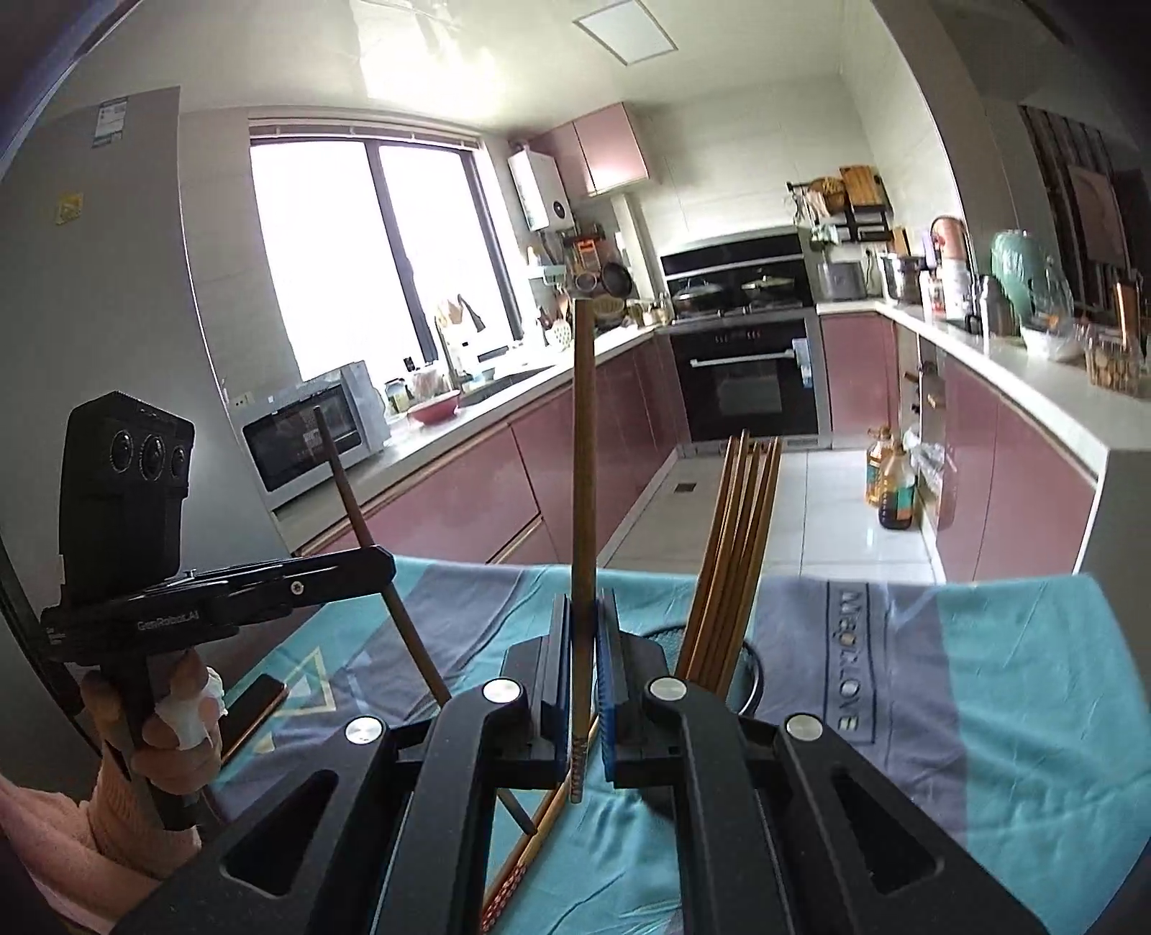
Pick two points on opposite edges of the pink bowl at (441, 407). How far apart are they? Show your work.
True size ≈ 14.2 cm
Edge pixels: (414, 419), (458, 401)
Apparent size = √((458 − 414)² + (419 − 401)²) = 48 px
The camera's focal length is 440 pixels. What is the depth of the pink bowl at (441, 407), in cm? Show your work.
Distance = focal length × true size ÷ apparent size = 440 × 14.2 ÷ 48 = 130.2 cm
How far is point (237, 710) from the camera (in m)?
0.37
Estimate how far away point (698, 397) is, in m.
2.35
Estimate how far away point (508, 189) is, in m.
2.08
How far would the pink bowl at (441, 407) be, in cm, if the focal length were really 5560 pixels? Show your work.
Distance = focal length × true size ÷ apparent size = 5560 × 14.2 ÷ 48 = 1644.8 cm
